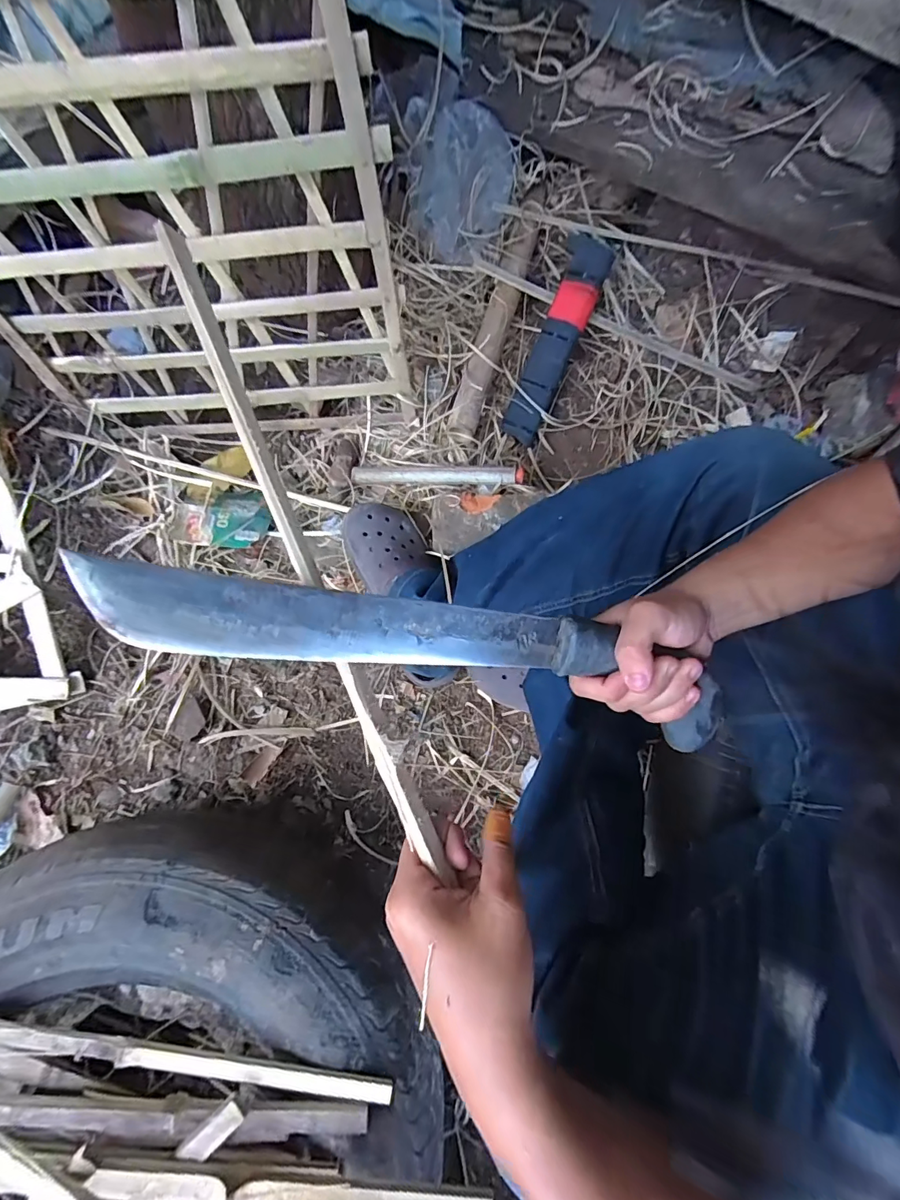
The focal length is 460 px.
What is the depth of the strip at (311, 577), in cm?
26.4
